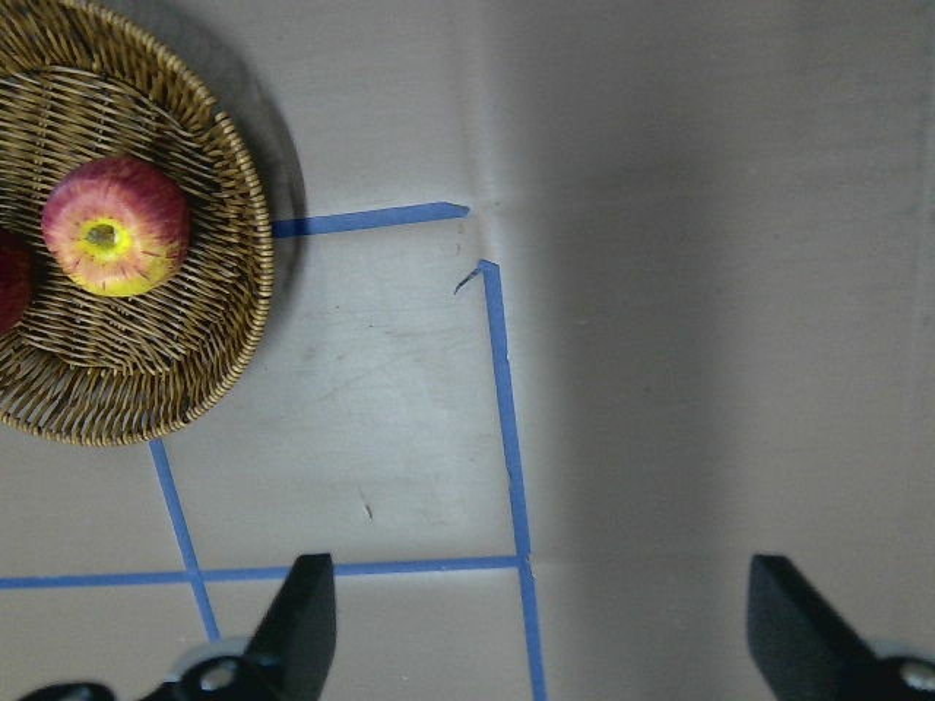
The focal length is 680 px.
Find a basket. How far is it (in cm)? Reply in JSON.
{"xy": [98, 371], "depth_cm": 42.3}
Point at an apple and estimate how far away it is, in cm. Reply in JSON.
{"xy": [114, 218], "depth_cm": 33.8}
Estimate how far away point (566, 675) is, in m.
0.487
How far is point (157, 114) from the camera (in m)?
0.370
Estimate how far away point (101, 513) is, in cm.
46.9
